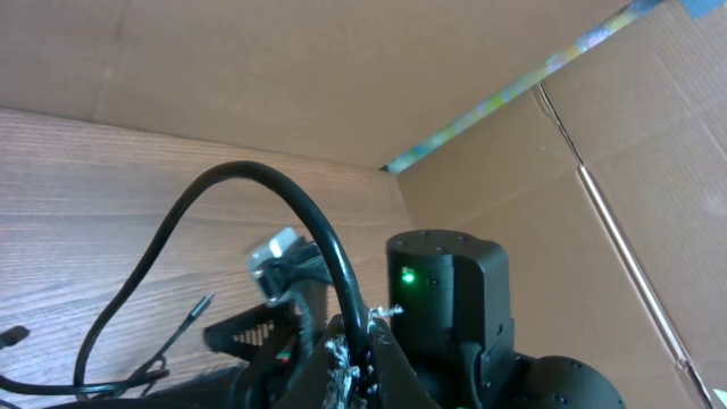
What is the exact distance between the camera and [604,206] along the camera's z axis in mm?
729

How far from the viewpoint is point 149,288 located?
529 mm

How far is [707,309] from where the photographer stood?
2.038ft

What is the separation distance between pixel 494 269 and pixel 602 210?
25.87 inches

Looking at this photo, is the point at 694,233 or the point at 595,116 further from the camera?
the point at 595,116

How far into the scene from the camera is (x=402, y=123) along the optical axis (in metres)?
0.860

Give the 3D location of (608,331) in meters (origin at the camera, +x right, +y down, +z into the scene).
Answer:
(0.476, 0.247, 0.715)

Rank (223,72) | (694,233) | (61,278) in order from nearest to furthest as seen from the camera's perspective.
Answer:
(61,278) → (223,72) → (694,233)

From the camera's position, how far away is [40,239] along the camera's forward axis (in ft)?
1.535

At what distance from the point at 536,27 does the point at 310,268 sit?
0.677 metres

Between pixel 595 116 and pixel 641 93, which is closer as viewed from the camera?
pixel 641 93

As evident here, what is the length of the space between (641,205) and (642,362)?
293mm

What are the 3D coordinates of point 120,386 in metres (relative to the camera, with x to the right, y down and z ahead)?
(-0.302, 0.225, 0.452)

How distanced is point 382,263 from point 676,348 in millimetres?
576

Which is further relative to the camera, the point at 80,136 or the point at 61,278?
the point at 80,136

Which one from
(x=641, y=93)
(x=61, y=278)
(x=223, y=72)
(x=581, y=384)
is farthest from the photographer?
(x=641, y=93)

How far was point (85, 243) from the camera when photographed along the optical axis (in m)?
0.499

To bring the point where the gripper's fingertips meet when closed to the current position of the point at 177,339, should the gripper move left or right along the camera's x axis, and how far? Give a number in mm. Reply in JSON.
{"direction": "left", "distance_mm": 267}

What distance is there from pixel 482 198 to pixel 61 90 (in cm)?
82.8

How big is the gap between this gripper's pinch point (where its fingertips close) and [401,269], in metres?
0.128

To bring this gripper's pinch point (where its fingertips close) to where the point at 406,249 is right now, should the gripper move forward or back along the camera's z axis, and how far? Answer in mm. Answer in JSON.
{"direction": "forward", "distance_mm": 126}

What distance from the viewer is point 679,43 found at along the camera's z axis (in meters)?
0.660

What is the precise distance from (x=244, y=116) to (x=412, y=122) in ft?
1.277

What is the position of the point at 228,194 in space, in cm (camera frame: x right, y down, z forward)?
(-25.3, -1.9, 68.6)

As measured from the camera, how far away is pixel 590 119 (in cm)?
75.3

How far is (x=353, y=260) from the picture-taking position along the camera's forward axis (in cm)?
82.9

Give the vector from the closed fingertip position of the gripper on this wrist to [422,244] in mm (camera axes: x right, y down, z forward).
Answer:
(36, -10, 130)
